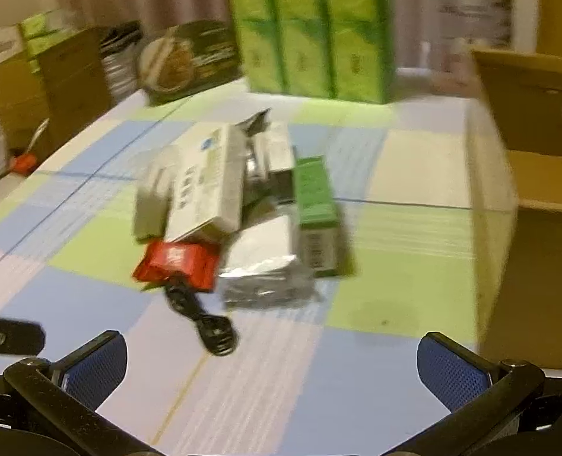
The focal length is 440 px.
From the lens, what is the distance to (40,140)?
121.5 cm

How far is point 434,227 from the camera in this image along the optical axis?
390 mm

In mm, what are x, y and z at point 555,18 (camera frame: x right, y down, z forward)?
(491, -374, 620)

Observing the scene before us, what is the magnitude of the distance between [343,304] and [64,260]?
0.279 m

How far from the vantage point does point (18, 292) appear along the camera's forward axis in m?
0.380

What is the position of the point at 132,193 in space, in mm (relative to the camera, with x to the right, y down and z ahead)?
(-175, -41, 504)

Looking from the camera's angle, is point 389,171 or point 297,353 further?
point 389,171

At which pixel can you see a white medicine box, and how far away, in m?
[209,181], 0.387 m

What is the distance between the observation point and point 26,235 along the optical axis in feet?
1.515

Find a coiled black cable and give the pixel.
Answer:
(209, 323)

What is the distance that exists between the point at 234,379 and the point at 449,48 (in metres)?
0.565

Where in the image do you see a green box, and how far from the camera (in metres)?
(318, 204), 0.344 metres

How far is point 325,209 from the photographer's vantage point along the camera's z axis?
0.336 metres

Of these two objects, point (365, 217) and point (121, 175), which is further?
point (121, 175)

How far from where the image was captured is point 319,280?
351 mm

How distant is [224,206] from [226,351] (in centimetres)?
12.2

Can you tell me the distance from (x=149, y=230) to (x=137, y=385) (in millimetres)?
173

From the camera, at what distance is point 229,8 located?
60.36 inches

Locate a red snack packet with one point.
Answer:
(179, 264)

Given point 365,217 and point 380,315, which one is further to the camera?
point 365,217

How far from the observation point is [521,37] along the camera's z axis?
74.2 centimetres
